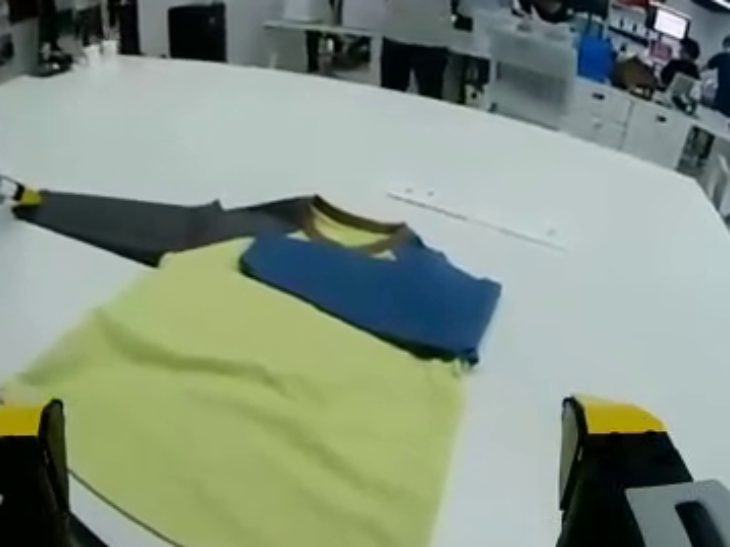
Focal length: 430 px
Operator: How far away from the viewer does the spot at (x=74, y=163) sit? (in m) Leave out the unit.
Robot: 0.63
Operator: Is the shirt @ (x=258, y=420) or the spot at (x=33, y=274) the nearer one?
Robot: shirt @ (x=258, y=420)
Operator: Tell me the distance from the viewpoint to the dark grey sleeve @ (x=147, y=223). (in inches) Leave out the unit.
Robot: 20
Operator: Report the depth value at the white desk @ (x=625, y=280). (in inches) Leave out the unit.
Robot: 21
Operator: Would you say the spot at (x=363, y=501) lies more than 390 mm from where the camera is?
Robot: No.
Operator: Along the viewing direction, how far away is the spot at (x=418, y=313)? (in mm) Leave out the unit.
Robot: 436
